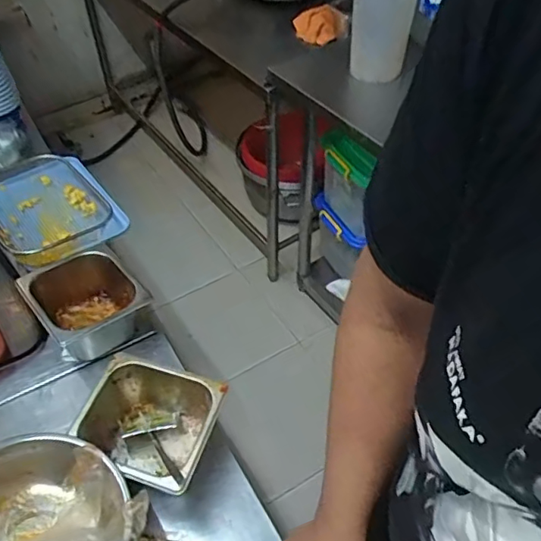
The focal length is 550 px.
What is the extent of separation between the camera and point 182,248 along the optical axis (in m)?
2.14

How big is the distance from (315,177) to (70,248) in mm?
890

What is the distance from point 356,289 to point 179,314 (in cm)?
150.6

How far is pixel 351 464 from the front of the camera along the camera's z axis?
517mm

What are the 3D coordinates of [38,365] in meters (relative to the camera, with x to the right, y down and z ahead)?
(-0.378, 0.155, 0.878)

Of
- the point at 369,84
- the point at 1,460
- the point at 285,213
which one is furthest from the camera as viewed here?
the point at 285,213

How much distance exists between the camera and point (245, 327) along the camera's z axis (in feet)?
6.33

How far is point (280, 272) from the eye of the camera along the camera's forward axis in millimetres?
1978

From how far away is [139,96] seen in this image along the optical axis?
2724 mm

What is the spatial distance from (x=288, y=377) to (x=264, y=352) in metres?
0.12

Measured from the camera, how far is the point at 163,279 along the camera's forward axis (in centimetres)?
202.5

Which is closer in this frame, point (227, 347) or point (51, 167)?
point (51, 167)

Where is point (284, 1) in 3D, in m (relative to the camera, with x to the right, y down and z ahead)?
(0.039, -0.792, 1.681)

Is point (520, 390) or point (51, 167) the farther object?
point (51, 167)

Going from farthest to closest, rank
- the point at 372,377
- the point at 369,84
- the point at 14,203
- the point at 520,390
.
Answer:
the point at 369,84
the point at 14,203
the point at 372,377
the point at 520,390

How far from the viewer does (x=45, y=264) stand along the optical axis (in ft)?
3.28

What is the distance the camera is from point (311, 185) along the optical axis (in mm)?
1674

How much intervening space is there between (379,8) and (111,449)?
104.5cm

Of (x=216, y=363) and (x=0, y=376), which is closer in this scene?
(x=0, y=376)

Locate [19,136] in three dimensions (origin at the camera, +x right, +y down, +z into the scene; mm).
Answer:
(-570, -303, 1242)

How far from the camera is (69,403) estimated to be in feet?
2.74

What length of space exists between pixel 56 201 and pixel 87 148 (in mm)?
1477

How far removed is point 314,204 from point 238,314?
1.587 ft
